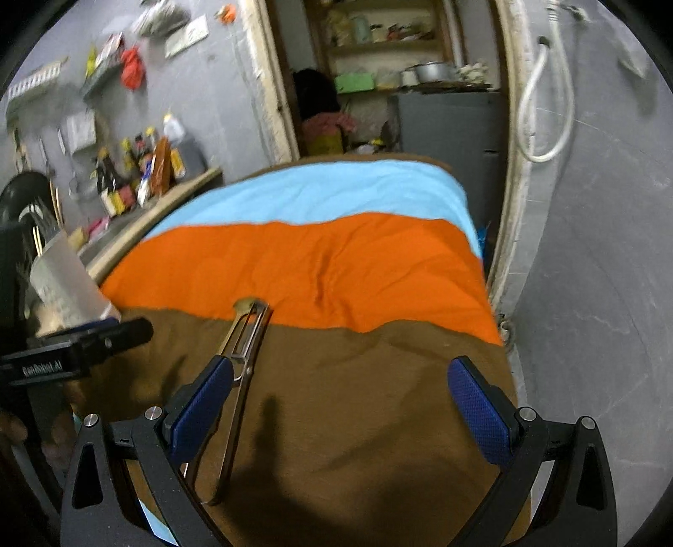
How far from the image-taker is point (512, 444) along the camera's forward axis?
0.054 m

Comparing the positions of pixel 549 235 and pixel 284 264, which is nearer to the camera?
pixel 284 264

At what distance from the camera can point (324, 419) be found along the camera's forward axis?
121 millimetres

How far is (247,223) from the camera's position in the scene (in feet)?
1.022

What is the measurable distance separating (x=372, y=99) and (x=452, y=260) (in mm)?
1872

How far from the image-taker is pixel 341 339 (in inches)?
6.37

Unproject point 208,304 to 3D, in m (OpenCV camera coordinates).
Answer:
(-0.117, 0.018, 0.212)

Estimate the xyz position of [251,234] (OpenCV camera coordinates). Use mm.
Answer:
(-102, -58, 288)

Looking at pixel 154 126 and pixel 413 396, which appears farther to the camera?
pixel 154 126

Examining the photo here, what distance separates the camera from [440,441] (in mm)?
103

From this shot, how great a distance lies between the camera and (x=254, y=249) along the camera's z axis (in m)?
0.266

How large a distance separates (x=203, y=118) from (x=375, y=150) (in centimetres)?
118.2

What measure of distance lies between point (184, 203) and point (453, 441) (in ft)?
2.600

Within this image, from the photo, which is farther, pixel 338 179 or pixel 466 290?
pixel 338 179

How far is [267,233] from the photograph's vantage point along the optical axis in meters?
0.285

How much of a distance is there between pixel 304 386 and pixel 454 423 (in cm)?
8.5

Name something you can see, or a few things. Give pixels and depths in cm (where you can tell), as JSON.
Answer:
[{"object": "peeler", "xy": [244, 337], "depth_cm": 17.2}, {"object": "holder", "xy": [63, 282]}]

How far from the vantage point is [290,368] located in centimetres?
14.9
